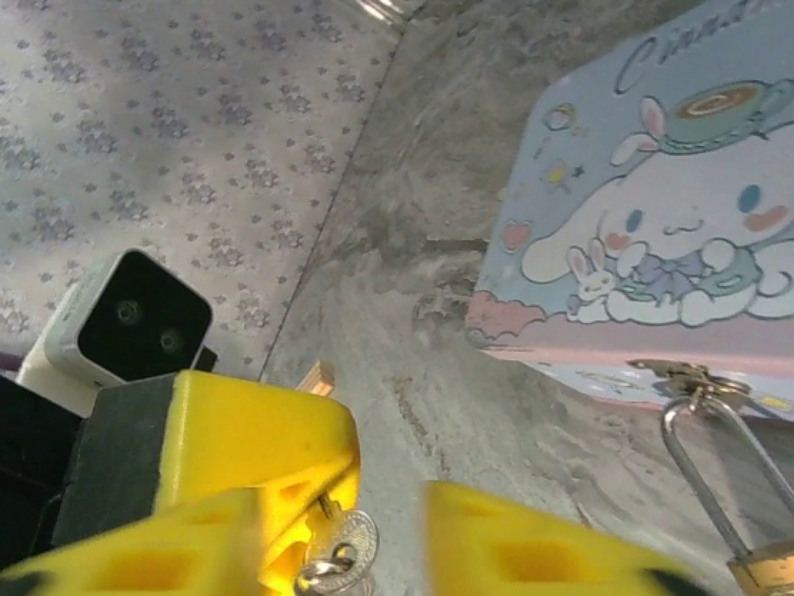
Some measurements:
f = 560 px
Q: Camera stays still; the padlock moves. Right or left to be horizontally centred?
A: Left.
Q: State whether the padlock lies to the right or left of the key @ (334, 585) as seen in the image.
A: Right.
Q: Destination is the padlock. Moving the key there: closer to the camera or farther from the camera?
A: Farther.
